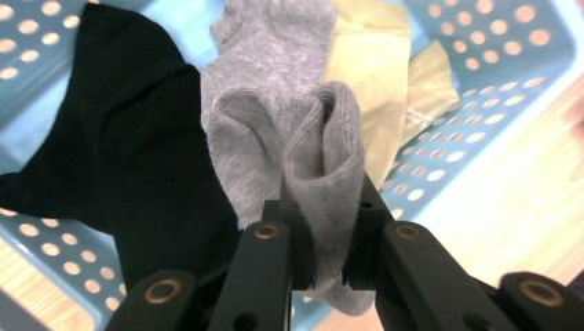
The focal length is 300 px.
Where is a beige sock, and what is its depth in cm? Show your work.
Pixel: (433, 95)
Endpoints: (407, 91), (458, 97)
Size in pixels = sqrt((458 - 407)**2 + (97 - 91)**2) = 51 px
True size ~ 3.5 cm
Distance = focal length * true size / size in pixels = 300 * 3.5 / 51 = 20.6 cm
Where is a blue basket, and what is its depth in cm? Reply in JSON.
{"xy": [511, 40], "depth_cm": 17.1}
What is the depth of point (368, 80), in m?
0.20
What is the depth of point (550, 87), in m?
0.15
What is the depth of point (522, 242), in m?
0.25
